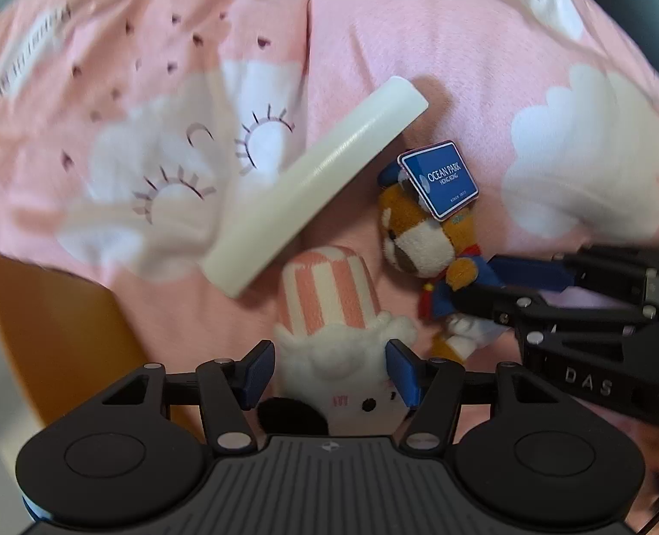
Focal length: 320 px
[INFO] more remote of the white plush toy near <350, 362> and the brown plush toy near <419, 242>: The brown plush toy.
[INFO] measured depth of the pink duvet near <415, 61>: 6.7 inches.
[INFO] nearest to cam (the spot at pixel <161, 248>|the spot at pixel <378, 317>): The spot at pixel <378, 317>.
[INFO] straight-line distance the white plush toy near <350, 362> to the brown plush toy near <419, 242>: 2.8 inches.
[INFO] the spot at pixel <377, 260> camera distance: 7.7 inches.
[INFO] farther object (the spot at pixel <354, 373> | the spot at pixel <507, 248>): The spot at pixel <507, 248>.
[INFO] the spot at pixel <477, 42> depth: 5.9 inches.
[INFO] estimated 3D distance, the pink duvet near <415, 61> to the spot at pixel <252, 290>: 7.1 inches.
